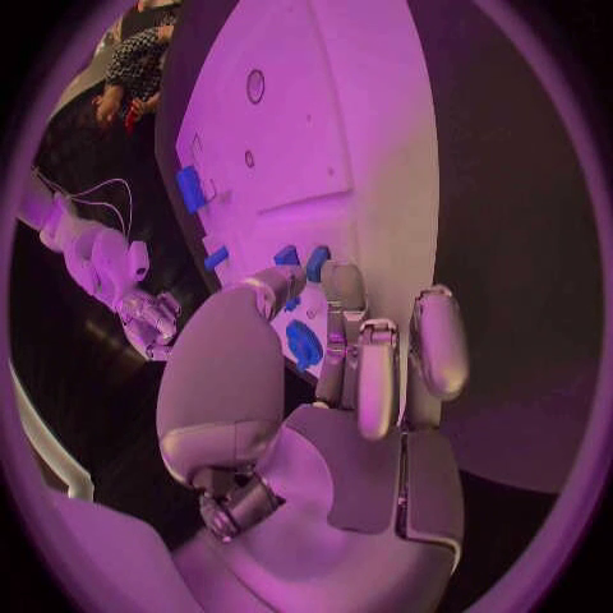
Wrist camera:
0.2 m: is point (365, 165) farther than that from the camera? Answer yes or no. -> no
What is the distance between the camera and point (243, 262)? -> 0.24 m
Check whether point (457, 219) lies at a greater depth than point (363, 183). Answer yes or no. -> no
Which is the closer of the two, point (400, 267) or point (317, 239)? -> point (400, 267)
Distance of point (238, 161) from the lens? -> 0.14 m
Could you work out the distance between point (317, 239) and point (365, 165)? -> 0.06 m
